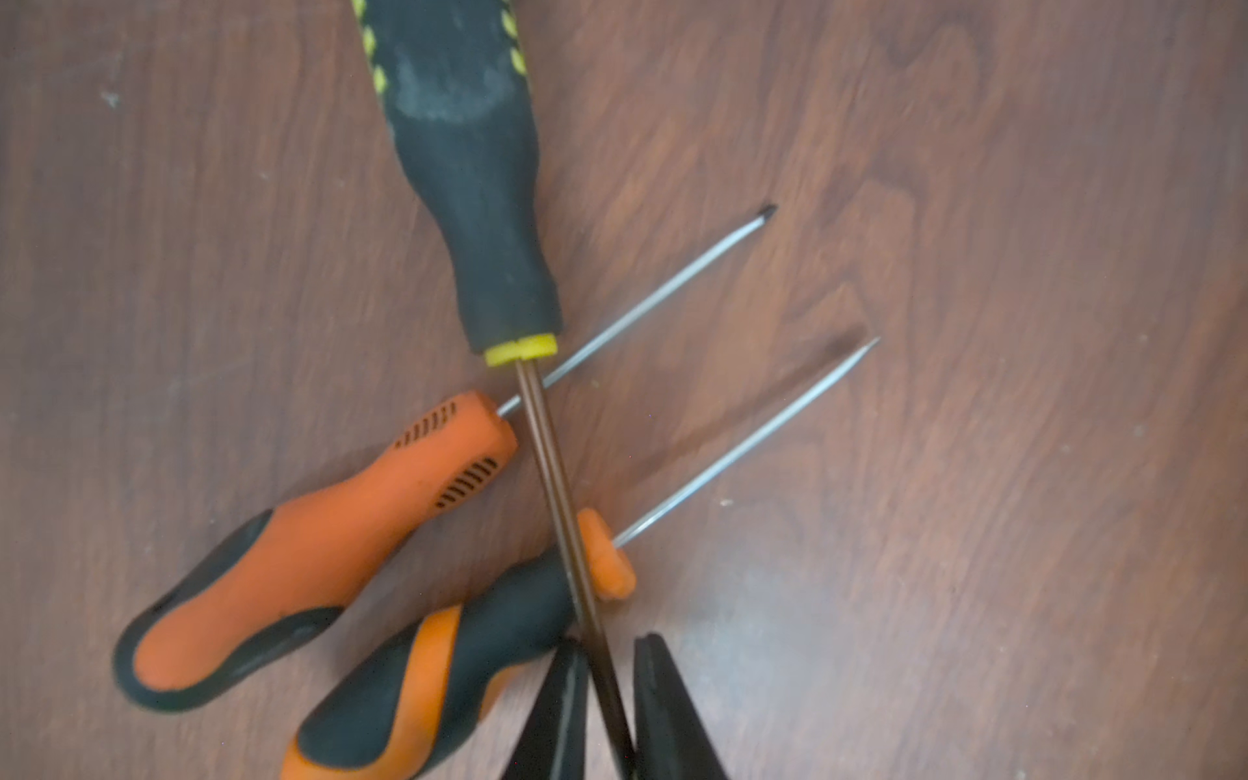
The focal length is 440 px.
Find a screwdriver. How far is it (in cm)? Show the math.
Pixel: (266, 591)
Opposite edges: (287, 502), (359, 591)
Span in pixels = √((359 - 287)² + (591 - 502)²) = 114 px
Real span ≈ 2.1 cm
Depth = focal length × real span / span in pixels = 440 × 2.1 / 114 = 8.1 cm
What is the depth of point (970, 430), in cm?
10.6
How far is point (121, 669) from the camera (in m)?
0.078
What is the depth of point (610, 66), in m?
0.092
